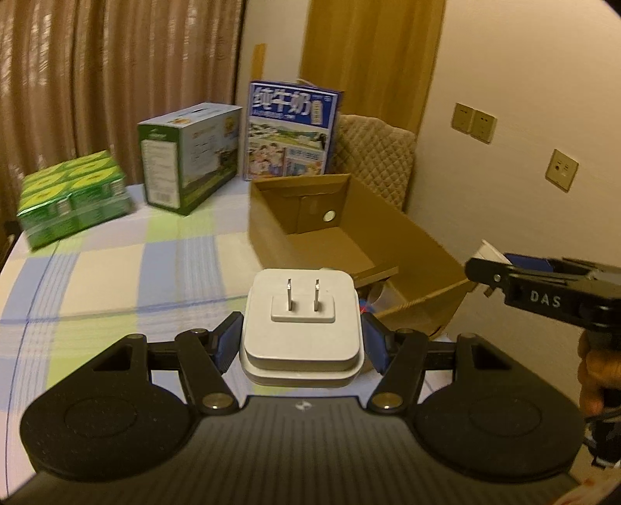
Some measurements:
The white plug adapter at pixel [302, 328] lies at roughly 128 mm from the camera.
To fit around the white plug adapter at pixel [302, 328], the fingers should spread 54 mm.
